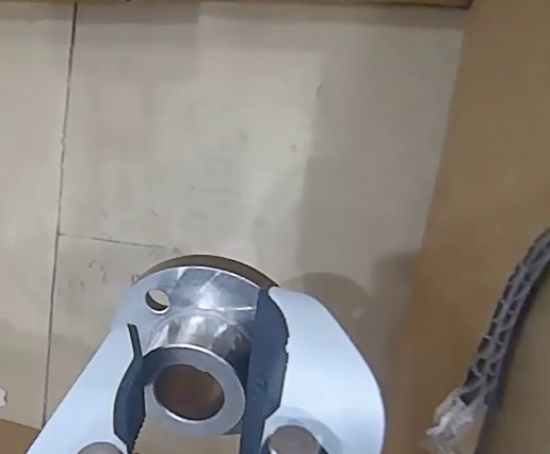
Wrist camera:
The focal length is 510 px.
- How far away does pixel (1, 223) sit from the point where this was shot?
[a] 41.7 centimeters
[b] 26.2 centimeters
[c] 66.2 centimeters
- [b]
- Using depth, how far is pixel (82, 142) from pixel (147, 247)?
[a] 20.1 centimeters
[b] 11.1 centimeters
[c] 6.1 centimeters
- [c]
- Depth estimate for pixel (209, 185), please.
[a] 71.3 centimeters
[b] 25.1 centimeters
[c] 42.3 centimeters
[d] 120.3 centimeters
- [b]
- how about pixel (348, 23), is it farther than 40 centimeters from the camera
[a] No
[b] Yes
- [a]
